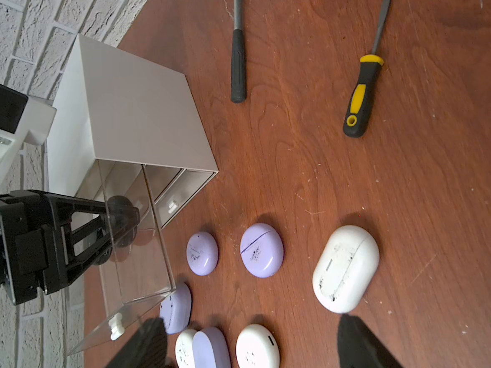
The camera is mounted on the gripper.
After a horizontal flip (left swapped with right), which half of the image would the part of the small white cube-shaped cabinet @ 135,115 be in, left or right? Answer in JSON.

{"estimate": "right"}

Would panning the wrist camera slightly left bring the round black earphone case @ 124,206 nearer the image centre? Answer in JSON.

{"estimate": "yes"}

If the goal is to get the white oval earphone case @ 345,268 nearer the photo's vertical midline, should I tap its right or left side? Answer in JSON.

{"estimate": "right"}

